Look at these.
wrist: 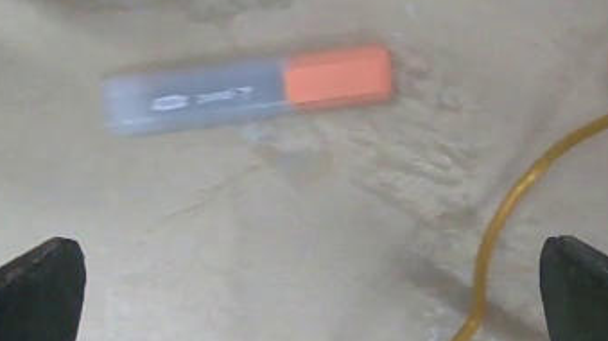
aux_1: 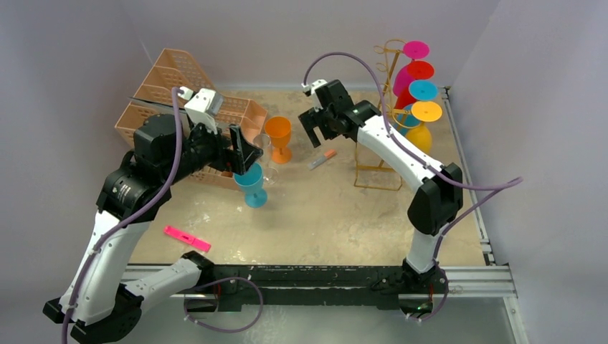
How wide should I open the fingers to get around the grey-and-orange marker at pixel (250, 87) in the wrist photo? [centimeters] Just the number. 2.5
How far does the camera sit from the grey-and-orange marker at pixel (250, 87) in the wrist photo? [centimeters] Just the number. 31.0
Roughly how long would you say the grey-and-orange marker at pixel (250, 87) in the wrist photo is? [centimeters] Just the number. 11.8
